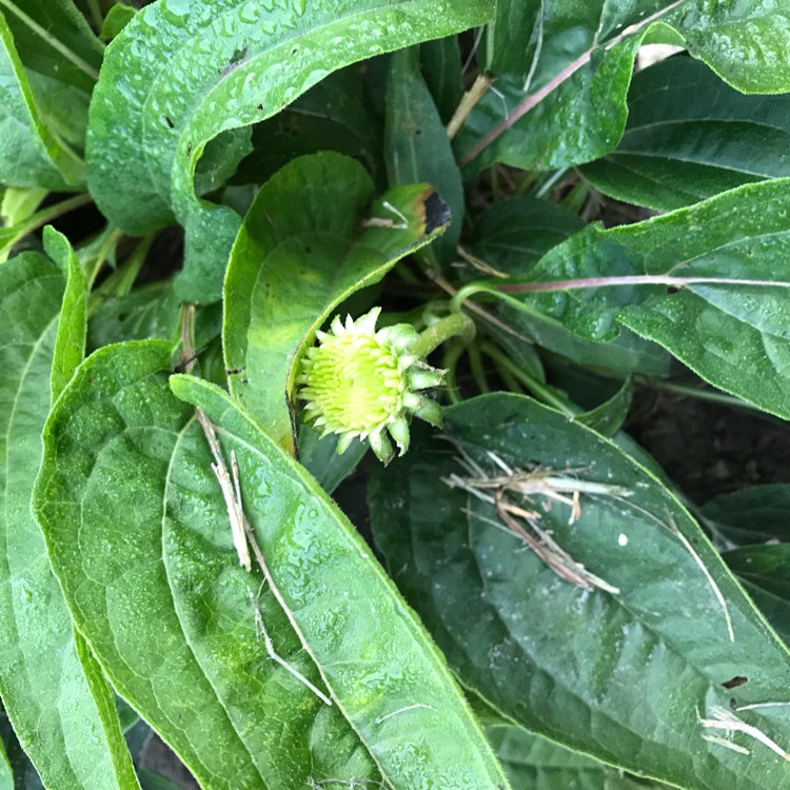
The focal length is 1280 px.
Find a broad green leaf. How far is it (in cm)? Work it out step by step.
Pixel: (310, 269)
Edge pixels: (232, 391), (367, 174)
Span in the image = √((367 − 232)² + (391 − 174)²) = 256 px
True span ≈ 5.2 cm
Depth = focal length × true span ÷ span in the image = 1280 × 5.2 ÷ 256 = 26.0 cm
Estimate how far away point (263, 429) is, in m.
0.237
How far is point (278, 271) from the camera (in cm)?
25.8
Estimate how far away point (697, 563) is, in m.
0.262
